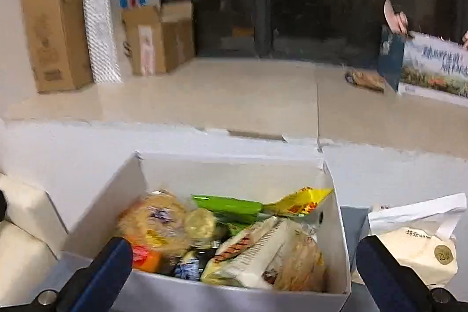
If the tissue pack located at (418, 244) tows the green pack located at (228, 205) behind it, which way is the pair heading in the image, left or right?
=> right
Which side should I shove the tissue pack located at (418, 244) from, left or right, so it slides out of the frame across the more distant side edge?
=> right
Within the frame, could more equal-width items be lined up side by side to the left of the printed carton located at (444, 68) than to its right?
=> yes
